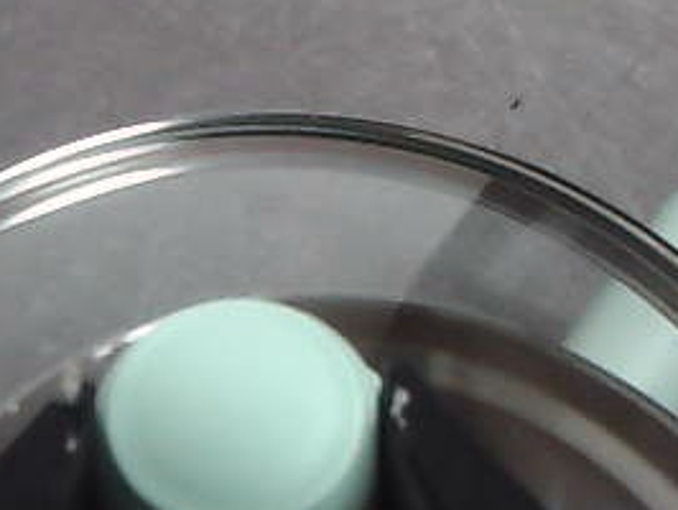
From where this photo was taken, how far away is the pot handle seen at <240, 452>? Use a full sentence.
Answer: The camera sees the pot handle seen at <240, 452> at a depth of 110 mm.
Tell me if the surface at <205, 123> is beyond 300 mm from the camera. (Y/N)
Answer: N
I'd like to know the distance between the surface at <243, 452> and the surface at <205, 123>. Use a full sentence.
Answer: The 3D distance between the surface at <243, 452> and the surface at <205, 123> comes to 104 mm.
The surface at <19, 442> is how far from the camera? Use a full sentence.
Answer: From the lens, the surface at <19, 442> is about 105 mm away.
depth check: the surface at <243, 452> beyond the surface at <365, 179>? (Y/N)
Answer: N
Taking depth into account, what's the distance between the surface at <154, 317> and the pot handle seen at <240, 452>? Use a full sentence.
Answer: In the real scene, the surface at <154, 317> and the pot handle seen at <240, 452> are separated by 89 mm, point to point.
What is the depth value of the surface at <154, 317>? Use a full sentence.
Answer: The distance between the lens and the surface at <154, 317> is 196 mm.
